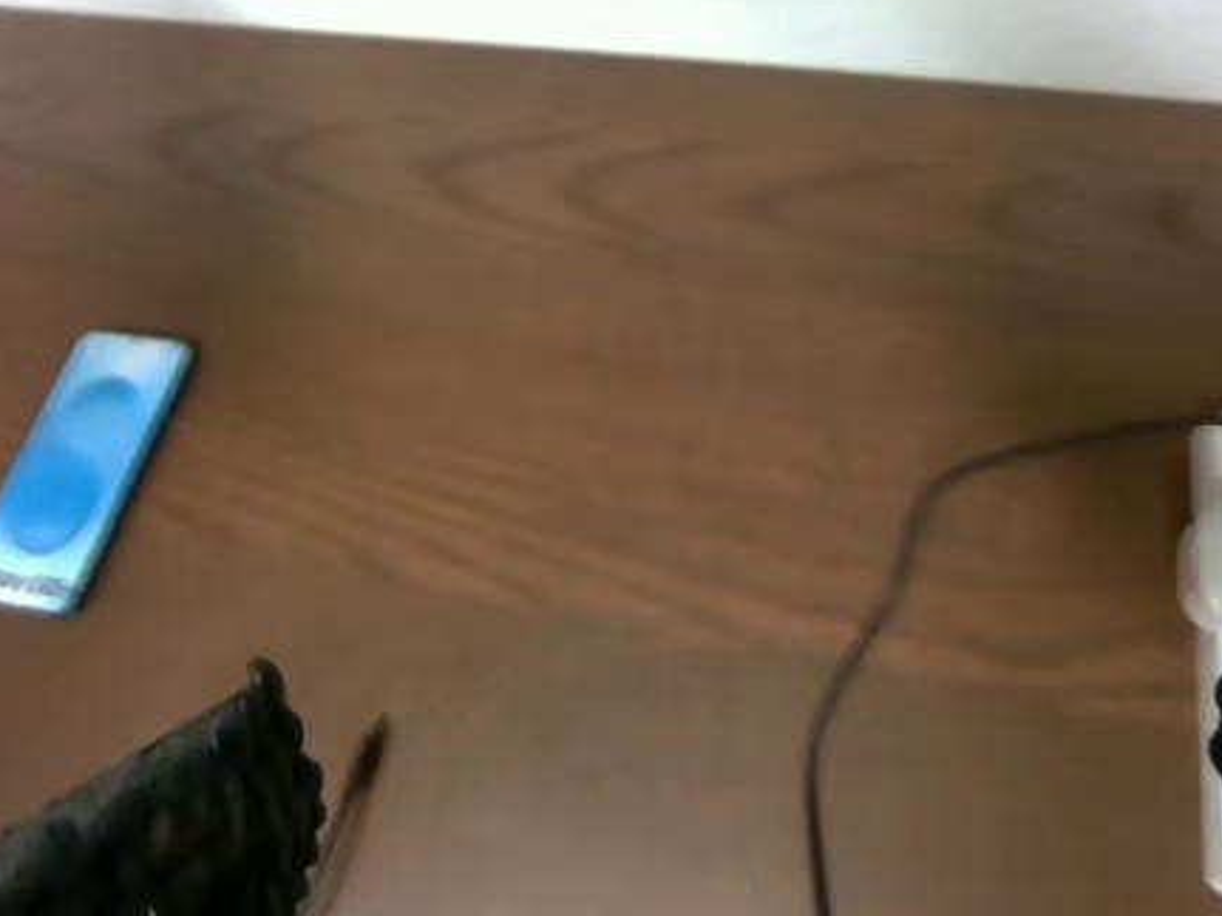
Moving sideways, through which edge could the phone leave the frame after the shorter trip: right or left?
Answer:
left
Would the NumPy slice img[:, img.shape[1] // 2:] include the phone?
Answer:
no
